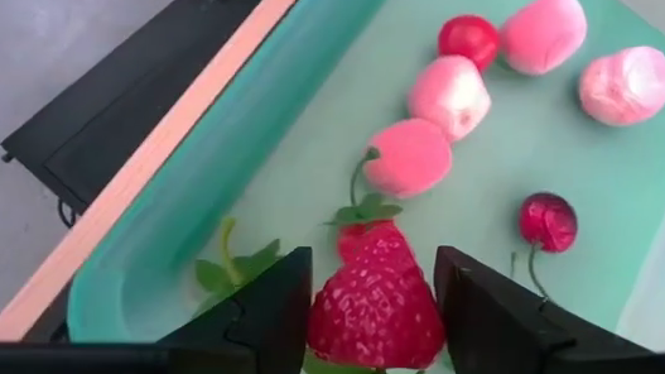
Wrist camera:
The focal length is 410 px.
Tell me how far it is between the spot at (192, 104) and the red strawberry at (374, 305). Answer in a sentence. The red strawberry at (374, 305) lies at a distance from the spot at (192, 104) of about 11.1 cm.
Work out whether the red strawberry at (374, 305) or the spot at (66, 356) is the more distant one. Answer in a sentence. Out of the red strawberry at (374, 305) and the spot at (66, 356), the one further from the camera is the red strawberry at (374, 305).
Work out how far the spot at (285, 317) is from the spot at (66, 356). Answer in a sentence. The real-world distance between the spot at (285, 317) and the spot at (66, 356) is approximately 4.1 cm.
